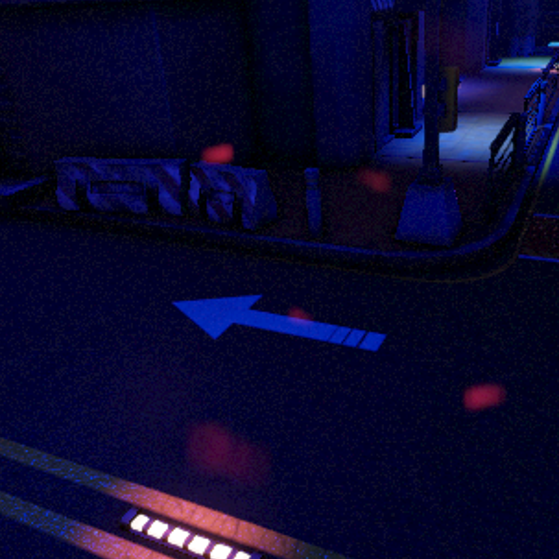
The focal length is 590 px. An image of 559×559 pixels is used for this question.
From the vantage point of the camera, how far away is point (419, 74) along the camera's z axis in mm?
15474

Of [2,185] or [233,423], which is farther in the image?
[2,185]

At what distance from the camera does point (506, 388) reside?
579cm

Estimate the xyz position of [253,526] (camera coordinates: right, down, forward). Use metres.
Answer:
(-0.18, 1.90, 4.68)

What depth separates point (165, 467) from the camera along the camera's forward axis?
17.6 ft

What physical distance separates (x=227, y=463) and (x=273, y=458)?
0.40m

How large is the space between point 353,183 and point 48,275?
222 inches

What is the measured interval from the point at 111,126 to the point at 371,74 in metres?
5.39

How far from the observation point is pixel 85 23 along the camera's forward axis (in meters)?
10.6

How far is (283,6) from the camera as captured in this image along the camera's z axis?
11686mm

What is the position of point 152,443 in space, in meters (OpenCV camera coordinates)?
(-1.14, 1.51, 5.65)

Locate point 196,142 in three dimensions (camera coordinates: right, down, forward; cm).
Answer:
(-153, -263, 1138)

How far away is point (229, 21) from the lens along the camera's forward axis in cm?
1171

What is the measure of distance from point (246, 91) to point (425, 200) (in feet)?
19.1

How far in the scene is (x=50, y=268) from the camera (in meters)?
9.43

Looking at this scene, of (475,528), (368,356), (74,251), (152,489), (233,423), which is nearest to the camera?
(475,528)

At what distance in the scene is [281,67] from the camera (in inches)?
484

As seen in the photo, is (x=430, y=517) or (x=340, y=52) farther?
(x=340, y=52)

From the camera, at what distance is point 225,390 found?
20.5 ft

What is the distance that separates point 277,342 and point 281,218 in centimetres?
351

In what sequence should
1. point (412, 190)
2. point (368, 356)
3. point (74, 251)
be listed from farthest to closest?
point (74, 251) > point (412, 190) > point (368, 356)

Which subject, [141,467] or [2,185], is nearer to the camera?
[141,467]

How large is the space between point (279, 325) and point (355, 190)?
454 cm
